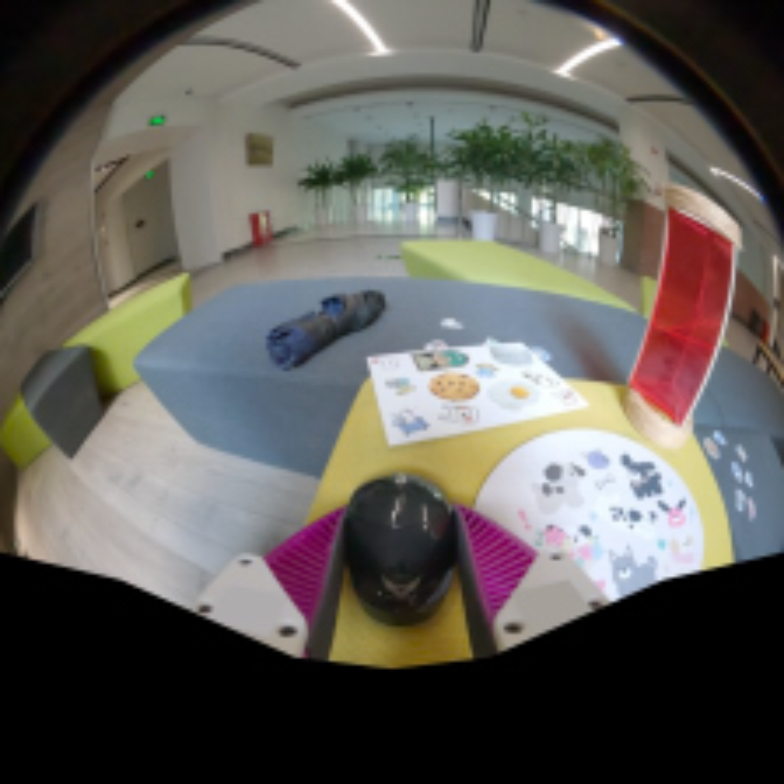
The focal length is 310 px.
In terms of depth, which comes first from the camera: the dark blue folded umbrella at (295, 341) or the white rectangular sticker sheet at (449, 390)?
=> the white rectangular sticker sheet
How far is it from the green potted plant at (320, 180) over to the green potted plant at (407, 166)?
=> roughly 1733 mm
